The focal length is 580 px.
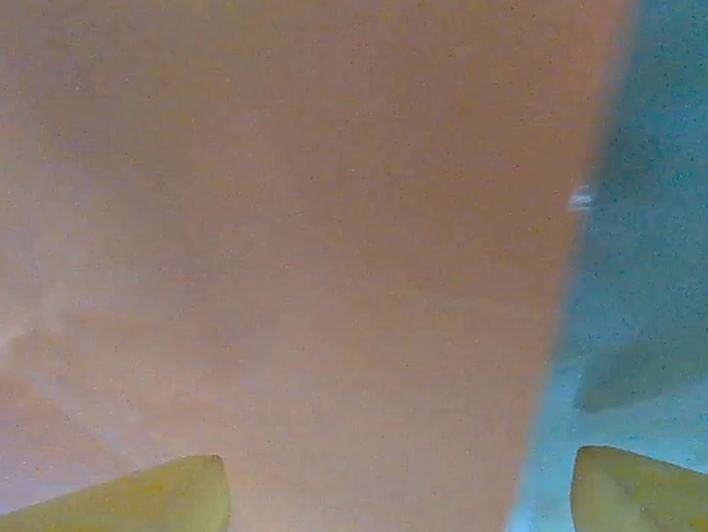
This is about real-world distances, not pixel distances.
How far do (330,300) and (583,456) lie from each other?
4.6 centimetres

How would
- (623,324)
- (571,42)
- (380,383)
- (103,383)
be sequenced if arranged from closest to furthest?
(571,42)
(623,324)
(380,383)
(103,383)

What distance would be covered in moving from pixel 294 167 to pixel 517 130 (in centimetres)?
3.0

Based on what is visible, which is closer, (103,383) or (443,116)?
(443,116)

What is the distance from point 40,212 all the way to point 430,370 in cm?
7.1

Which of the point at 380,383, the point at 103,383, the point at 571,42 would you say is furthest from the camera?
the point at 103,383

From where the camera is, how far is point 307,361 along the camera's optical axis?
0.348ft

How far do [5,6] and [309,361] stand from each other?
0.226 feet

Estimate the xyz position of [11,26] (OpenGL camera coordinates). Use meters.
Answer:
(-0.044, 0.031, -0.076)

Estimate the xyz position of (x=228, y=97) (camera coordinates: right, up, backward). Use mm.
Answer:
(-16, 21, -73)

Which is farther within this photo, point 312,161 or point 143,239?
point 143,239

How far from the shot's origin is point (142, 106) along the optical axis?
79 millimetres

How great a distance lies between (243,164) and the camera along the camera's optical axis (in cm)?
8.0

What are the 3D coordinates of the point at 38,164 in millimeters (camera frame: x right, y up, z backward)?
(-49, 16, -92)

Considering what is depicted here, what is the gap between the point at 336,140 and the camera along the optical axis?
73 mm

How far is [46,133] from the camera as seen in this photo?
0.087 m

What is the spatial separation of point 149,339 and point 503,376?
6.8cm

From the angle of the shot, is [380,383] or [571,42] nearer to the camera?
[571,42]

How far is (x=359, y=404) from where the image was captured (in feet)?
0.362

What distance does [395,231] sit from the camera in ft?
0.261

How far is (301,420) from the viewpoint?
0.395 feet

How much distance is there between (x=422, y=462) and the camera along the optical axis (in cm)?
11.8

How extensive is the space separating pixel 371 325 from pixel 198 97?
43 millimetres
